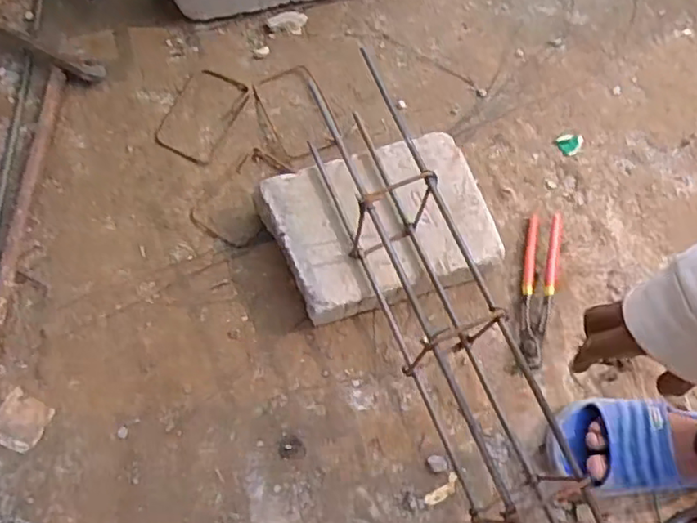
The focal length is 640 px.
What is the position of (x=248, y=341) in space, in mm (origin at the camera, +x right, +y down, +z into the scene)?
(-129, 103, 820)

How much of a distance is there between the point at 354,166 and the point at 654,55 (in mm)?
558

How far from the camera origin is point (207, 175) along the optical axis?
0.898 meters

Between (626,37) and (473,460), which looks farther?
(626,37)

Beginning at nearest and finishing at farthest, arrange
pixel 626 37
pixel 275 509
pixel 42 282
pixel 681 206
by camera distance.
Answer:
1. pixel 275 509
2. pixel 42 282
3. pixel 681 206
4. pixel 626 37

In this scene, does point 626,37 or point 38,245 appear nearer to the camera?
point 38,245

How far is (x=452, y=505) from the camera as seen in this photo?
0.769m

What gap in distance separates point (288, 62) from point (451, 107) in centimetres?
25.7

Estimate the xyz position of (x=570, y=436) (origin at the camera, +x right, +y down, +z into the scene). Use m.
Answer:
(0.272, 0.215, 0.780)

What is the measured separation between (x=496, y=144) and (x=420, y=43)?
0.211 meters

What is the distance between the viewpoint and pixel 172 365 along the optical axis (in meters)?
0.805

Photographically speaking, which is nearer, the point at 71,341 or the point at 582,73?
the point at 71,341

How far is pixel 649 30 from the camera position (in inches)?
41.25

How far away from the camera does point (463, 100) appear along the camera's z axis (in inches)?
38.34

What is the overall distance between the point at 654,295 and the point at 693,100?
0.651m

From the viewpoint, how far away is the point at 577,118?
3.186 feet

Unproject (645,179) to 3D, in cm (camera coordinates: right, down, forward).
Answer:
(44.2, -12.2, 94.8)

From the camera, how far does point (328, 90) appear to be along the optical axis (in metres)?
0.962

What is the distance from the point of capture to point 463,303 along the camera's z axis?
84.5 cm

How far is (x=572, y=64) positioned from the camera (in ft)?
3.292

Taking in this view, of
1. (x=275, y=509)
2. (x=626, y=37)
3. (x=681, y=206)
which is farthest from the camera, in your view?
(x=626, y=37)

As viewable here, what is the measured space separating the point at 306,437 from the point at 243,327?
0.162 m

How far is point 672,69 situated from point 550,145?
259 mm
